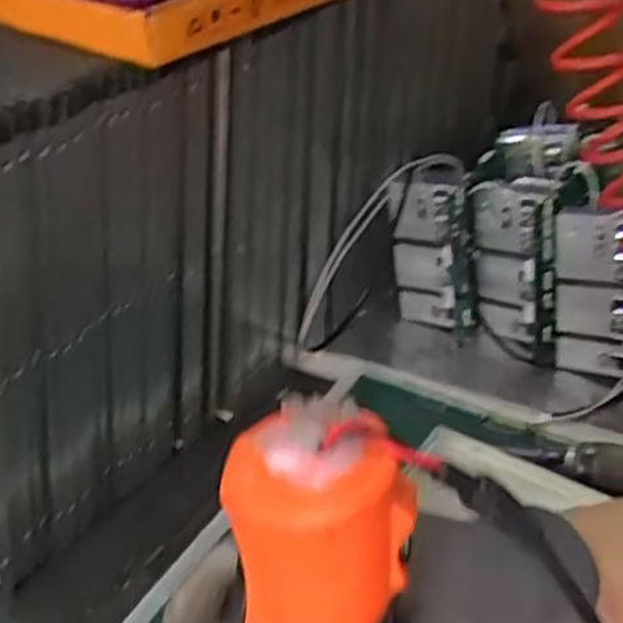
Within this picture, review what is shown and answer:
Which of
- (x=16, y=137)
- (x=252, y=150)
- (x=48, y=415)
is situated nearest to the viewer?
(x=16, y=137)

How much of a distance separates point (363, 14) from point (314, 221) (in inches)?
8.59

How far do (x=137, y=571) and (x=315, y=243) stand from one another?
0.398m

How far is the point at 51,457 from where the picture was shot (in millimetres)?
662

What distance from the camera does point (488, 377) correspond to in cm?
90.9

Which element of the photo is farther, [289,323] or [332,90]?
[289,323]

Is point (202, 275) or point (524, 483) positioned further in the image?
point (202, 275)

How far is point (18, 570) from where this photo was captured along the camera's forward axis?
2.110 feet

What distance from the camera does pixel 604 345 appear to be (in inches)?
33.20

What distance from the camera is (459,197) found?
845mm

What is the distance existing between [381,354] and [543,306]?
8.67 inches

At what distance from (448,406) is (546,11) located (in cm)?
39.0

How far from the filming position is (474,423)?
0.811 metres

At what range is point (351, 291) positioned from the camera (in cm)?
91.9

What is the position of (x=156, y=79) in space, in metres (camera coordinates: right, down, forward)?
(-0.115, -0.171, 0.578)

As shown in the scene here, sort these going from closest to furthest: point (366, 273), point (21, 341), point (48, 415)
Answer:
point (21, 341)
point (48, 415)
point (366, 273)

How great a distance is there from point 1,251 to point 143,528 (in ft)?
0.956

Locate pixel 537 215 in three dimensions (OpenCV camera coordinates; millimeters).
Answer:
(234, -99, 826)

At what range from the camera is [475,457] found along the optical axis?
60.0 cm

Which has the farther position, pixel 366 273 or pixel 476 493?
pixel 366 273

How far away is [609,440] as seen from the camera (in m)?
0.762

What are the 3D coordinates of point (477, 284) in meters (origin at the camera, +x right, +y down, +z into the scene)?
(0.191, -0.030, 0.908)

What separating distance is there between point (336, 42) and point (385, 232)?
23.5cm
